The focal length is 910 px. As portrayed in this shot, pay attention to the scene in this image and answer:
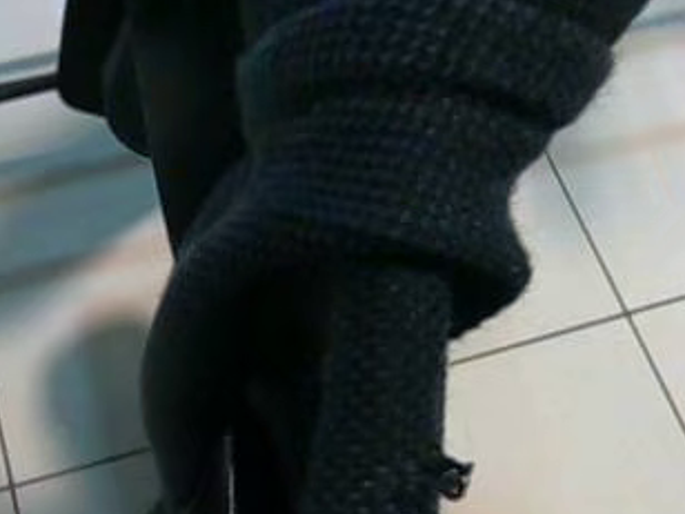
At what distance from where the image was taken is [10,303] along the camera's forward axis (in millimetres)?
785

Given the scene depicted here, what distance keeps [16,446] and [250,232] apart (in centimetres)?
73.2

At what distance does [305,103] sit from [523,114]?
1.7 centimetres

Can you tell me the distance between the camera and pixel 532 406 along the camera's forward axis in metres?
0.831

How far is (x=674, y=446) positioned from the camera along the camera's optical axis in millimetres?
840

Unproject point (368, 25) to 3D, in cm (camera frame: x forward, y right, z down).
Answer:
(7.0, 0.2, -1.7)

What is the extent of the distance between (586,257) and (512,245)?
2.830ft

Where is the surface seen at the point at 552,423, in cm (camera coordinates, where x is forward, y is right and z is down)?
(82.7, 18.4, 14.9)

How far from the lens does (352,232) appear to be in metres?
0.066

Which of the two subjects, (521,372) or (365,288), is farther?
(521,372)

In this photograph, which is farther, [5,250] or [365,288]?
[5,250]

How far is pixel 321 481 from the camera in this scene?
0.063 m

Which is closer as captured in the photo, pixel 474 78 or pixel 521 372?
pixel 474 78

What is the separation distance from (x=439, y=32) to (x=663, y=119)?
3.219 feet

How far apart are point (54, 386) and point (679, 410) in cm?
56.2

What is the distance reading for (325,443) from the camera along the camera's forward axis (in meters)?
0.064

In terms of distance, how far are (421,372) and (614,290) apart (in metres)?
0.868

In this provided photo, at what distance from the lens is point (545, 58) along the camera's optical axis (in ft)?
0.239

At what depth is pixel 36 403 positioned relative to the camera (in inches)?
29.60

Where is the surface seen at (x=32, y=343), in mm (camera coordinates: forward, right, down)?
(773, -275, 76)

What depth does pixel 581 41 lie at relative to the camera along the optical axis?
75mm
